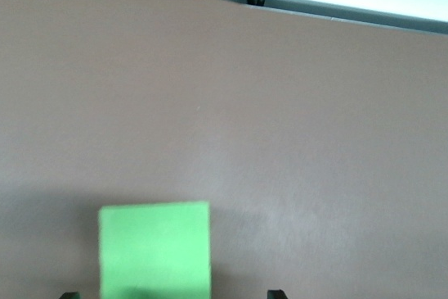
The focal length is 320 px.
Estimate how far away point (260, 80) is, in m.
0.250
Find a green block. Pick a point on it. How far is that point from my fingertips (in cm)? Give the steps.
Where the fingertips would meet: at (174, 296), depth ≈ 16.4 cm
Green block: at (154, 259), depth ≈ 17.1 cm
Forward = object depth − fingertip depth = 17.1 − 16.4 = 0.7 cm
Right of the fingertips ≈ -1.1 cm
Down from the fingertips ≈ -1.7 cm
Distance = √(forward² + right² + down²) = √(0.7² + (-1.1)² + (-1.7)²) = 2.1 cm
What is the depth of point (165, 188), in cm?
23.8
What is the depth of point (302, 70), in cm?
25.2
